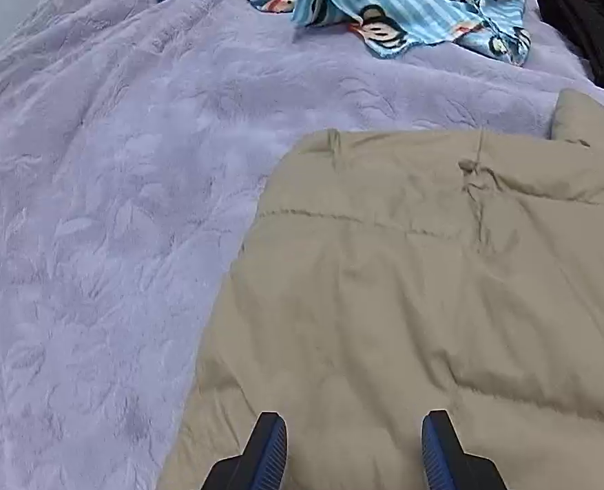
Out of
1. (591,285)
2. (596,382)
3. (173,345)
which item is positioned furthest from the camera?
(173,345)

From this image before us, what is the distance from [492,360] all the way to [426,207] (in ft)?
0.265

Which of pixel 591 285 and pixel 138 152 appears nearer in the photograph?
pixel 591 285

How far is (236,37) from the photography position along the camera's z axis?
1.321 ft

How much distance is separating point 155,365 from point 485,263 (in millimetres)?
174

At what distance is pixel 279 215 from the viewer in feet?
0.699

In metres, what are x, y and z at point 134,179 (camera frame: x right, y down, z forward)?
(-0.129, -0.054, 0.310)

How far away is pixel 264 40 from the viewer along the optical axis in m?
0.389

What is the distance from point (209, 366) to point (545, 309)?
0.136 m

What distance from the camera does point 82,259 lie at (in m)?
0.269

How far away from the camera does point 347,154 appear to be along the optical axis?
0.773 ft

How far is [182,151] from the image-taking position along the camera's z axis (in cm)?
31.9

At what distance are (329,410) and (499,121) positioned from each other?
0.253m

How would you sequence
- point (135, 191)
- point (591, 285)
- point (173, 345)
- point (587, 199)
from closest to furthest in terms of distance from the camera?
point (591, 285) → point (587, 199) → point (173, 345) → point (135, 191)

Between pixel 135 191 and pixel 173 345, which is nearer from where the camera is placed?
pixel 173 345

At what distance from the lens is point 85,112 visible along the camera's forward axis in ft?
1.240

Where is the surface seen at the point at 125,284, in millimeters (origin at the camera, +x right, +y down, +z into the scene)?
(-111, 21, 251)

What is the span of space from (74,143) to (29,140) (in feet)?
0.157

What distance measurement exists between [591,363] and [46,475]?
275mm

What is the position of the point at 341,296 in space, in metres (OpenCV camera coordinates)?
(0.015, 0.020, 0.166)

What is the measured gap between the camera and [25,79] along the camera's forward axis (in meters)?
0.453

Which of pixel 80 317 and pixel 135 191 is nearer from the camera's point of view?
pixel 80 317

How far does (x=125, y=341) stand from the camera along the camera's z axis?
22.7 centimetres
